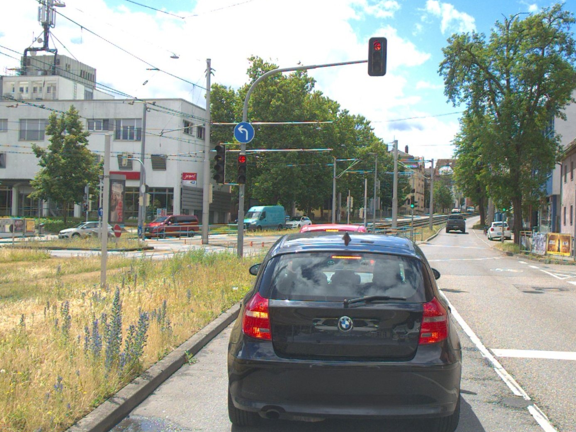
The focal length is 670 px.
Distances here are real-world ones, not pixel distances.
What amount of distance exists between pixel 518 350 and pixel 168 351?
4.22m

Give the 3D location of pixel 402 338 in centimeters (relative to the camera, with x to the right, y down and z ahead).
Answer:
(75, 76, 433)

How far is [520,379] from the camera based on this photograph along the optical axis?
21.9ft

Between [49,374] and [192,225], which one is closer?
[49,374]

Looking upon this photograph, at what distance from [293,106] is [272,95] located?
293 cm

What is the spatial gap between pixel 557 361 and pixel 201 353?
13.4ft

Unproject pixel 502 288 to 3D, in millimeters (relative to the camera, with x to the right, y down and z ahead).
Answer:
(5182, 1661, 15925)

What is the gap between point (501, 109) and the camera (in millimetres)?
36257

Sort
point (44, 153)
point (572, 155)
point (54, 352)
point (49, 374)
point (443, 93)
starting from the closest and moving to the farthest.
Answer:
1. point (49, 374)
2. point (54, 352)
3. point (443, 93)
4. point (572, 155)
5. point (44, 153)

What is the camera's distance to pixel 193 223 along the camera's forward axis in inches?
2300

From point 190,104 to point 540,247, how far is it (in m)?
48.4

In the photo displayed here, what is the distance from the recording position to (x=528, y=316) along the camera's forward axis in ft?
36.9

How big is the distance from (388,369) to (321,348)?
18.6 inches

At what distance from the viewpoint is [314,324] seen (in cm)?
443

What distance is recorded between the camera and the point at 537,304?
1282 cm

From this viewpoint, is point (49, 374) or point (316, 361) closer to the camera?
point (316, 361)

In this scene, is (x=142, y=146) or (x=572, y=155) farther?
(x=142, y=146)

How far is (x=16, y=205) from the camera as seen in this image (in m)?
73.8

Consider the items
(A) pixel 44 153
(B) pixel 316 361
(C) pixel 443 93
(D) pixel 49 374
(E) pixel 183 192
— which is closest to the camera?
(B) pixel 316 361

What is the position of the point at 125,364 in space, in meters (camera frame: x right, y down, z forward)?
(-1.49, 1.30, 6.21)

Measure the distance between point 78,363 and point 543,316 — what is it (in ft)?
26.6

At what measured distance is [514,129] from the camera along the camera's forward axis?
119ft

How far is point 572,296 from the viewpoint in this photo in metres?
14.4
